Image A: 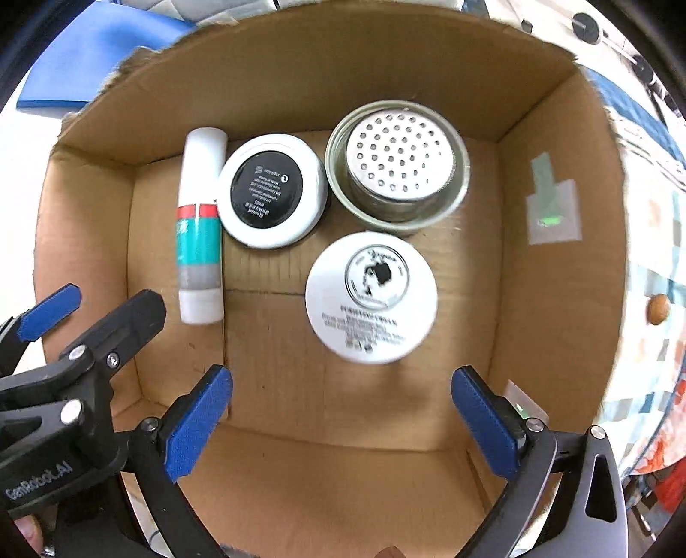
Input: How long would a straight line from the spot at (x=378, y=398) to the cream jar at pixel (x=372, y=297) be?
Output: 8.9 cm
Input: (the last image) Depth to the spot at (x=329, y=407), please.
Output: 18.6 cm
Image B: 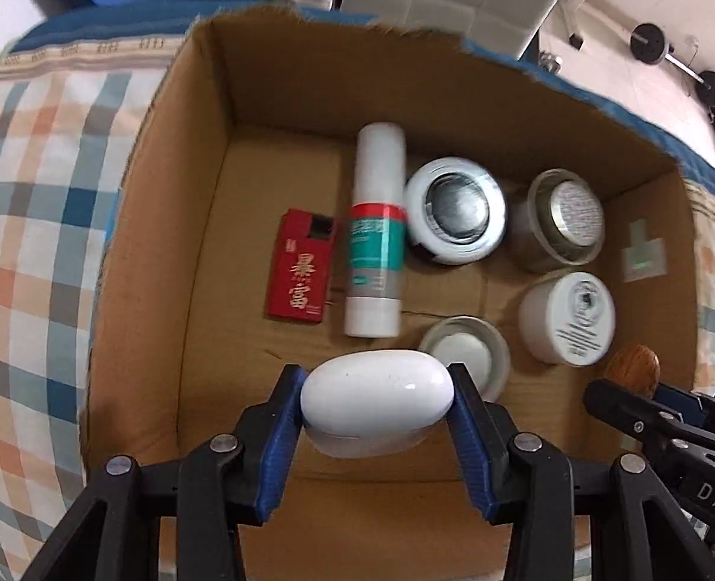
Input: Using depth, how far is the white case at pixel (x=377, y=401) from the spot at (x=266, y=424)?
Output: 2.9 cm
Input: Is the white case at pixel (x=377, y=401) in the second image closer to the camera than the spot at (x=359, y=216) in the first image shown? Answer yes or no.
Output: yes
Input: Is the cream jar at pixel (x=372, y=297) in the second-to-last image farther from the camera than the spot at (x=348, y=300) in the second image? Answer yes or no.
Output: no
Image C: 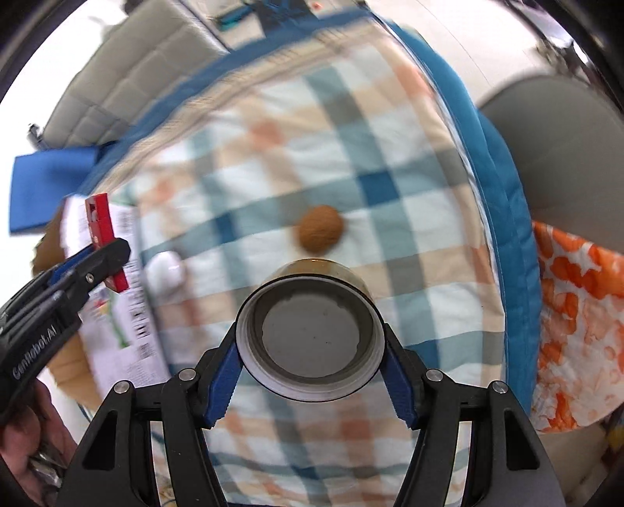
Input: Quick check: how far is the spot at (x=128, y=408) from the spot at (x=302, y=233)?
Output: 15.8 cm
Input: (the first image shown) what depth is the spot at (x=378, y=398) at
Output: 18.0 cm
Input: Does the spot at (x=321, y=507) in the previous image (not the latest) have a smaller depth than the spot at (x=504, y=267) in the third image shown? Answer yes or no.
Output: no
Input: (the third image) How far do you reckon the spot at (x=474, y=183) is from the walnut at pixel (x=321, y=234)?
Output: 12.3 cm
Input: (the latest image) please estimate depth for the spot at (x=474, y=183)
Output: 13.6 cm
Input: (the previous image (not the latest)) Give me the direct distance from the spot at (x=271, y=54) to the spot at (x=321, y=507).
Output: 25.3 cm
